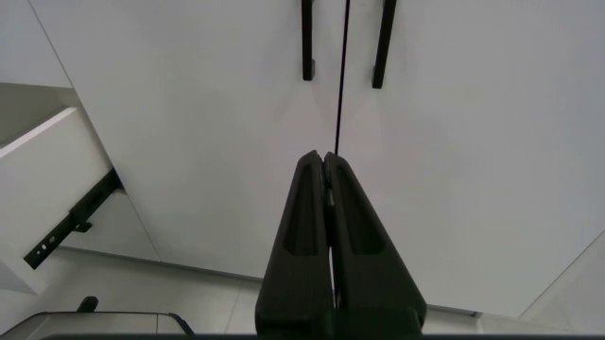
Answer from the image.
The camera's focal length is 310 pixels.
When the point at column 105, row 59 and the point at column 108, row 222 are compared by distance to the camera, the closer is the point at column 105, row 59.
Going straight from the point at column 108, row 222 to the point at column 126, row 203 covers 10.3 cm.
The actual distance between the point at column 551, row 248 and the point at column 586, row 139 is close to 21.4 cm.
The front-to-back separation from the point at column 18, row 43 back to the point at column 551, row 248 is 7.7 cm.
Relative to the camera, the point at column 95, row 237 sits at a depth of 71.5 cm.
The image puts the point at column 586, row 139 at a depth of 36.1 cm.
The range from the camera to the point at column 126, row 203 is 60.4 cm.
